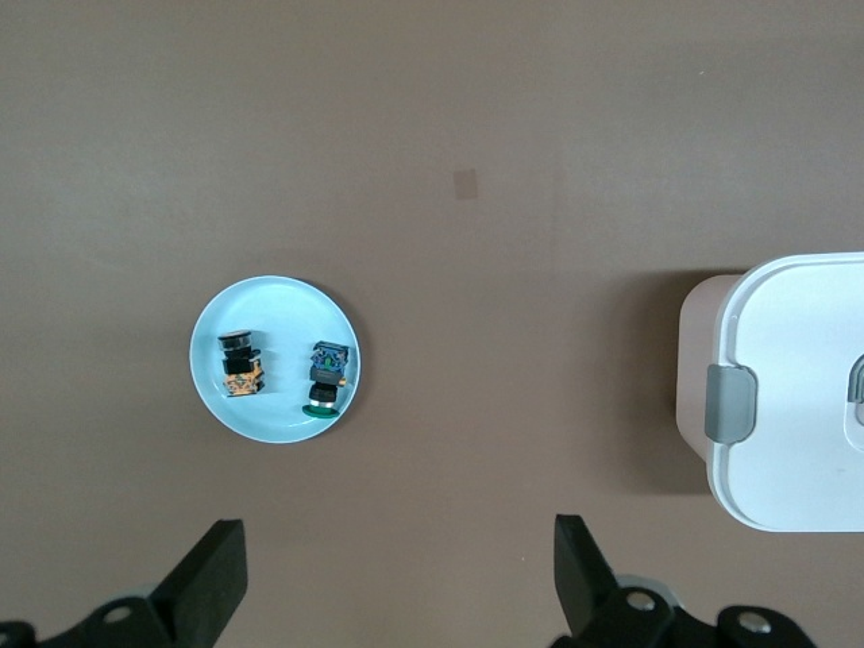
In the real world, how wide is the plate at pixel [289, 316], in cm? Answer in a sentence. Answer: The real-world width of the plate at pixel [289, 316] is close to 18.4 cm.
